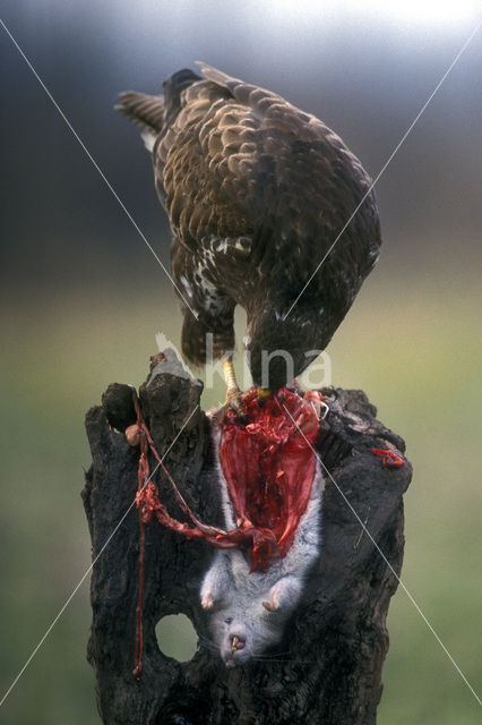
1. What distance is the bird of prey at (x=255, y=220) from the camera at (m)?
1.054 metres
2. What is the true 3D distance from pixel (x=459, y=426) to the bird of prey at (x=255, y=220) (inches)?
12.3 inches
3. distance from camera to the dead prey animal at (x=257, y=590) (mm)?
863 millimetres
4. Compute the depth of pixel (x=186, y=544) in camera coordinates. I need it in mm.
873 millimetres
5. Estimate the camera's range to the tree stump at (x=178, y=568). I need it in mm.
873 millimetres
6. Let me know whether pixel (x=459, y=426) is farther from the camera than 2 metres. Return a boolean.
false
